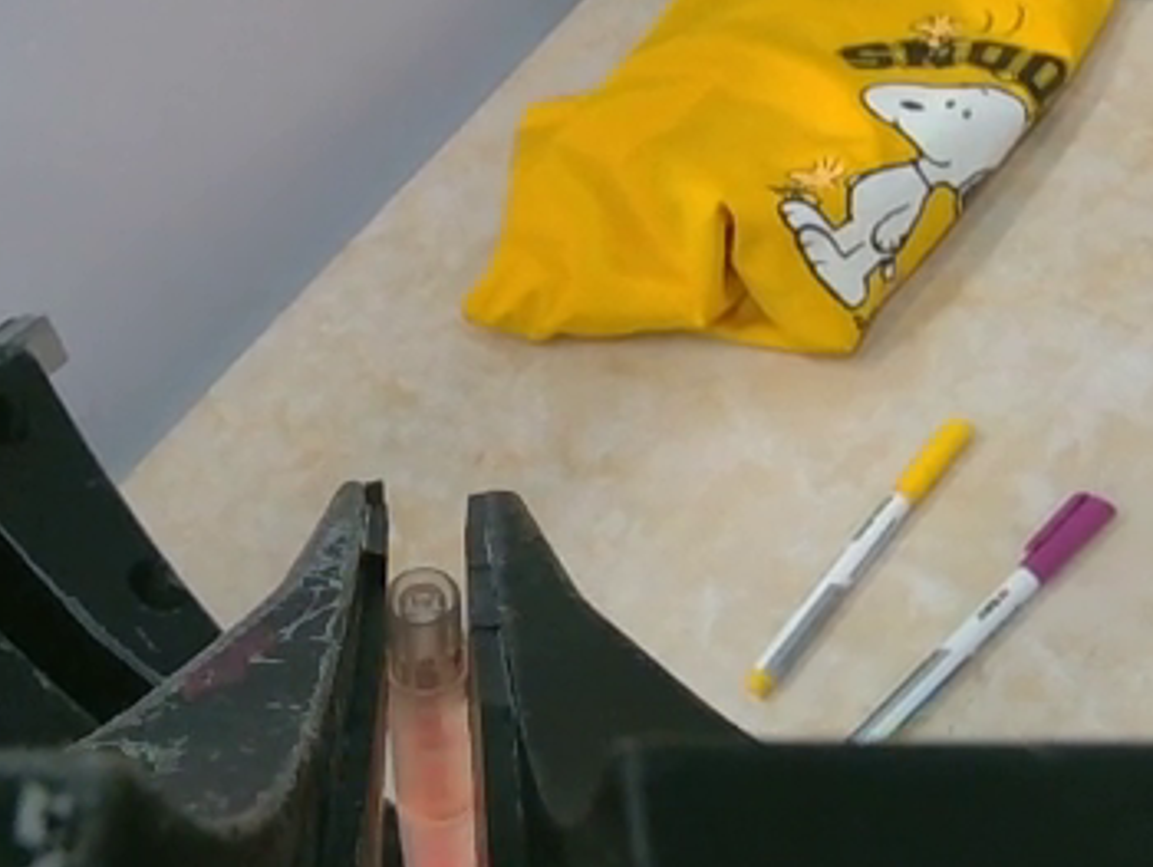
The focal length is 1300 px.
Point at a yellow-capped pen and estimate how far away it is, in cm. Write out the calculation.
Pixel: (953, 433)
Edges: (752, 694), (964, 420)
Apparent size = √((964 - 752)² + (694 - 420)²) = 346 px
Actual size ≈ 14.3 cm
Depth = focal length × actual size / apparent size = 1300 × 14.3 / 346 = 53.7 cm
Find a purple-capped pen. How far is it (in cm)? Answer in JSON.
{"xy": [1072, 529], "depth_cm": 47.6}
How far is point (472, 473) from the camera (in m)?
0.645
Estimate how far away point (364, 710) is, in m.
0.103
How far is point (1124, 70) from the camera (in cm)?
62.5
